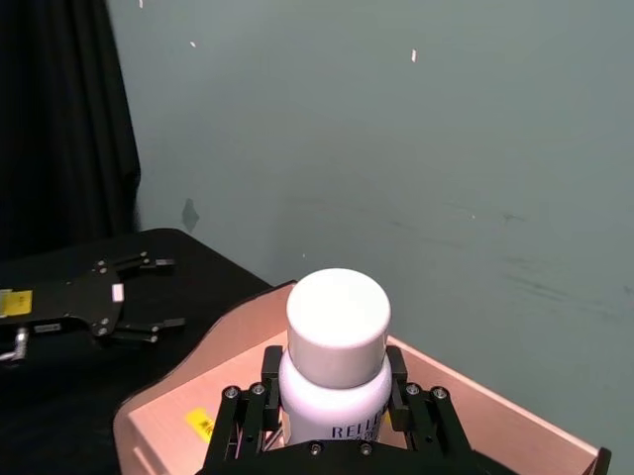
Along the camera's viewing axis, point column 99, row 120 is 86.0 centimeters out.
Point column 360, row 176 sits 49.1 centimeters from the camera.
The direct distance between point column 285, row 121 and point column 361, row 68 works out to 14.7 centimeters.
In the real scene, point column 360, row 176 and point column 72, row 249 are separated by 58.2 centimeters, point to point.
